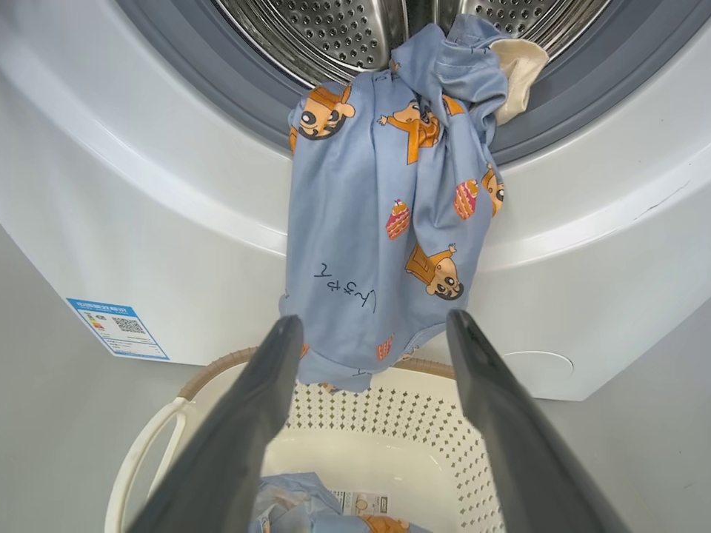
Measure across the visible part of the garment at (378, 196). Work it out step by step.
Physical size ≈ 11.9 cm
Endpoints: (293, 170), (486, 230)
Size in pixels = √((486 − 293)² + (230 − 170)²) = 202 px
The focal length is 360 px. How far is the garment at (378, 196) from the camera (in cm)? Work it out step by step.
Distance = focal length × physical size ÷ size in pixels = 360 × 11.9 ÷ 202 = 21.2 cm
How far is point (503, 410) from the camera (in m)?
0.069
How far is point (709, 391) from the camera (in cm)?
48.5
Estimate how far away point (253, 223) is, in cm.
26.9
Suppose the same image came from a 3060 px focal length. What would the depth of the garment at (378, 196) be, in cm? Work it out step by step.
Distance = focal length × physical size ÷ size in pixels = 3060 × 11.9 ÷ 202 = 180.3 cm
